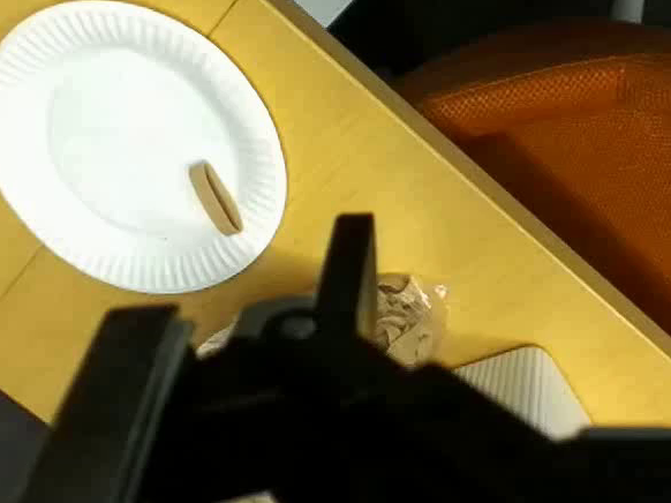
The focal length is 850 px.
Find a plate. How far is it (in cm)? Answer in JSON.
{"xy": [119, 100], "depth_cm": 58.7}
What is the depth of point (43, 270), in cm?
67.1
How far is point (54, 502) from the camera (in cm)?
8.8
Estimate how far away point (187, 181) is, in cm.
60.5
